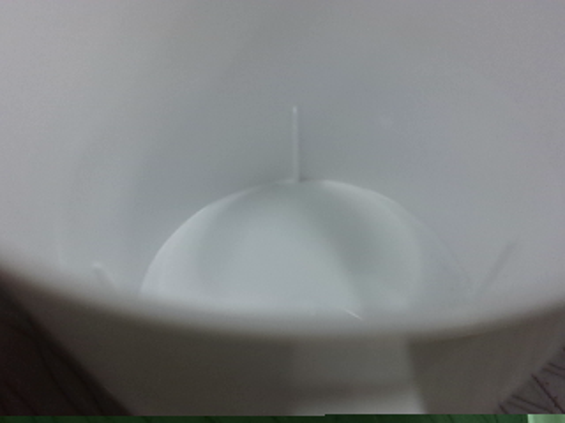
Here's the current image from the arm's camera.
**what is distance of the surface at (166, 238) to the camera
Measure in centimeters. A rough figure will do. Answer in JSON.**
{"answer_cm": 11}

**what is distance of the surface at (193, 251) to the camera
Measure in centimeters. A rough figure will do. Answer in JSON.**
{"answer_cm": 11}

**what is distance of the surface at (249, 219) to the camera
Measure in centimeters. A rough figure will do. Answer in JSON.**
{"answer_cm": 12}

